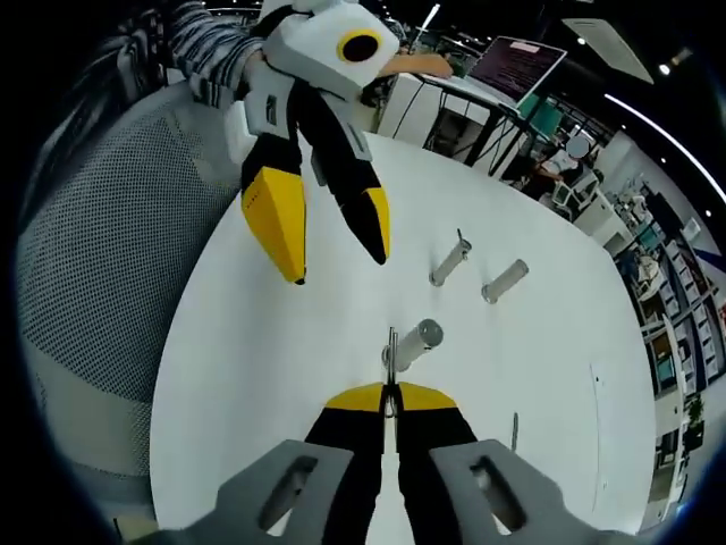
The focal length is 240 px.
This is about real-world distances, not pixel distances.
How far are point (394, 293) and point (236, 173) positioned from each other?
25.7 centimetres

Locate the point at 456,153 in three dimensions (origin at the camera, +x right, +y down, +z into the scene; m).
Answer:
(0.795, -1.251, 2.099)

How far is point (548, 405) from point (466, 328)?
160 mm

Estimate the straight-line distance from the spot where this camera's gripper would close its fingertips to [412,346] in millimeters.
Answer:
42

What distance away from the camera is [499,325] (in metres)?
0.26

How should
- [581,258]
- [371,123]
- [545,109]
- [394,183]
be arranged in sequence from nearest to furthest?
[394,183], [581,258], [545,109], [371,123]

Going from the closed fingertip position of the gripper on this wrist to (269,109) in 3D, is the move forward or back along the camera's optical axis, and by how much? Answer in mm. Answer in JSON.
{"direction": "back", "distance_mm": 34}

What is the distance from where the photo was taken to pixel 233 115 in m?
0.08

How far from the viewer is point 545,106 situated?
102.0 centimetres

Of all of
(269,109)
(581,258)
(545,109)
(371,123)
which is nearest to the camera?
(269,109)

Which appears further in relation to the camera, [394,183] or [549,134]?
[549,134]

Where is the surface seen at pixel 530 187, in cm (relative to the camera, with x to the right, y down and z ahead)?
(148.7, -88.0, 188.2)

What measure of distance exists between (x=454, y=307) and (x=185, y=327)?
0.27 m

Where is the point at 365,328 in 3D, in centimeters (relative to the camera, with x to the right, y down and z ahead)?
(-1.0, 4.4, 20.9)

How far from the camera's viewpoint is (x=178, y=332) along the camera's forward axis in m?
0.15

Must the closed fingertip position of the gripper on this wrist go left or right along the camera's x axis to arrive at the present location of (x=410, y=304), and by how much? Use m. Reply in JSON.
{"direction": "right", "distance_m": 0.028}

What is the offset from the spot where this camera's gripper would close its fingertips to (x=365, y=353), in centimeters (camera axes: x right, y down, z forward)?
(-1.4, 0.2, 7.0)

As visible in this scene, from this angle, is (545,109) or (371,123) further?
(371,123)

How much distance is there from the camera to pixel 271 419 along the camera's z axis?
14.4cm

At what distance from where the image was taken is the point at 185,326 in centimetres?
15.6

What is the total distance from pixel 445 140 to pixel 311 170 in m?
2.45

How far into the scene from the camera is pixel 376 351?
0.20 metres

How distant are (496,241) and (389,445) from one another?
32.4 cm

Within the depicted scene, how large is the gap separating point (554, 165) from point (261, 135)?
266.1 centimetres

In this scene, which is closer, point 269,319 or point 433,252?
point 269,319

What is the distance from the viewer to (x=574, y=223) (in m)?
2.57

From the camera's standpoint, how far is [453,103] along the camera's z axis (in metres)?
1.46
